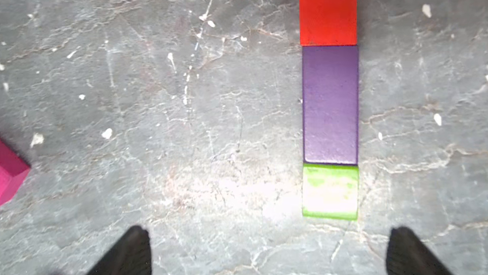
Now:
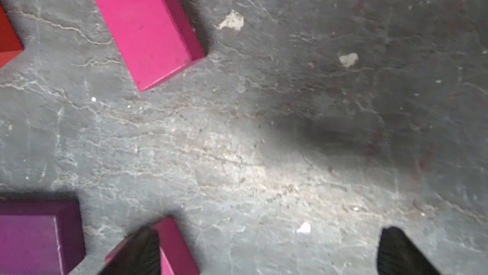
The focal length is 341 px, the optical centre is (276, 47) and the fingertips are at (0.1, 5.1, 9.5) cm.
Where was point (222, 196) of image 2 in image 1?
[76, 249]
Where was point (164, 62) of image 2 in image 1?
out of view
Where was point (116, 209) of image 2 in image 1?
out of view
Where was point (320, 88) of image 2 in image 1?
[100, 157]
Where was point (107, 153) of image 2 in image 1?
[0, 254]
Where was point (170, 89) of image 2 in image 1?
[20, 196]
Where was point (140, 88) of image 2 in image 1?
out of view
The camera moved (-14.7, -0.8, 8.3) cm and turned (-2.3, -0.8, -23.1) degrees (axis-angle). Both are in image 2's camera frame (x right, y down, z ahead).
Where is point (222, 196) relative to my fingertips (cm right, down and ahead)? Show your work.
Same point in image 1: (76, 249)
Lens distortion: small
With the camera's turn undone = (76, 249) rotated by (2.3, 0.8, 23.1) degrees = (27, 139)
Parallax in x = 27 - 222 = -195 px
Pixels from centre = 27 - 276 = -249 px
Depth = (focal length × move right - pixels from centre × move ahead) / parallax = (341 × (-14.7) - (-249) × 8.3) / (-195) = (-5012.7 - (-2066.7)) / (-195) = -2946 / (-195) = 15.1 cm
Right of the camera ≈ -2.4 cm
Down from the camera ≈ 6.2 cm
From the fingertips = (right, down, depth) - fingertips = (-2.4, 6.2, 15.1) - (0.1, 5.1, 9.5) = (-2.5, 1.1, 5.6) cm
Is that point where the fingertips would close? no
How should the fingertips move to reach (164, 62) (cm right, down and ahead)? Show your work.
Same point in image 1: out of view, so can't triangulate
Estimated depth ≈ 14.1 cm
Right of the camera = (x - centre x) × depth / focal length = (164 - 276) × 14.1 / 341 = -4.6 cm
Down from the camera = (y - centre y) × depth / focal length = (62 - 47) × 14.1 / 341 = 0.6 cm
From the fingertips = (right, down, depth) - fingertips = (-4.6, 0.6, 14.1) - (0.1, 5.1, 9.5) = (-4.7, -4.5, 4.6) cm
Is that point where the fingertips would close? no
